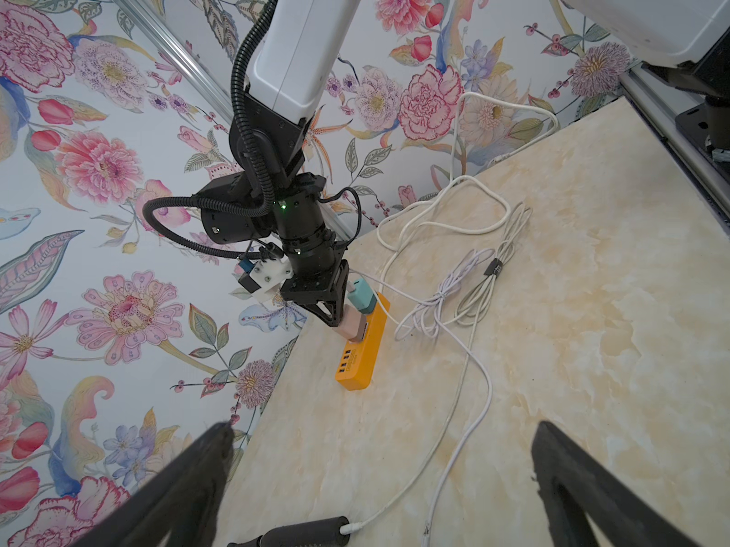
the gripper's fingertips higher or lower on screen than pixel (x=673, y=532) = higher
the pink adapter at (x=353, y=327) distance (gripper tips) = 395 millimetres
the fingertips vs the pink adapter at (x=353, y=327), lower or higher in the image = lower
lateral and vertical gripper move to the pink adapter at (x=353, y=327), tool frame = left: 48 millimetres; down: 211 millimetres
